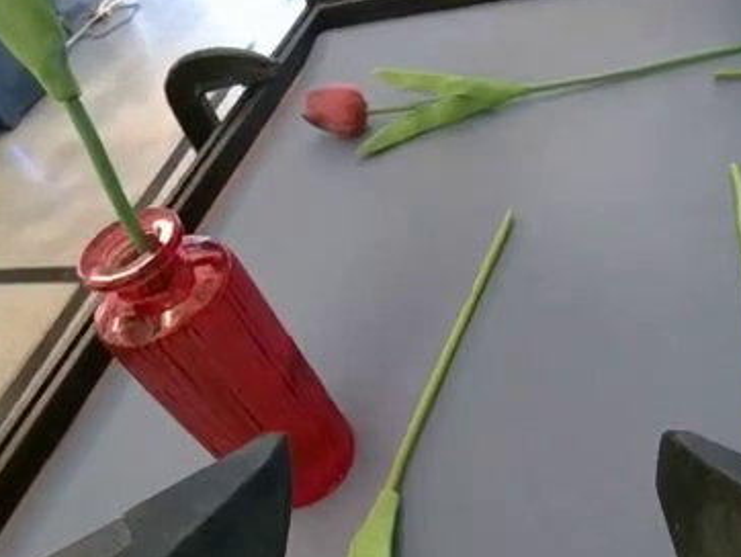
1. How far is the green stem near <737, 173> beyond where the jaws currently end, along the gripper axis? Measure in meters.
Approximately 0.245 meters
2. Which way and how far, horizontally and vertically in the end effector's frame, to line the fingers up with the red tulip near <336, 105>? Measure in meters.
Left by 0.064 meters, up by 0.058 meters
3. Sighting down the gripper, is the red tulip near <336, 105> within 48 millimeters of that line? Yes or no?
No
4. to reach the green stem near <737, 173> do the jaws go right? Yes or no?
Yes
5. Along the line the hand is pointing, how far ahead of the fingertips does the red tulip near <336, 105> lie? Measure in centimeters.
Approximately 37.9 centimeters
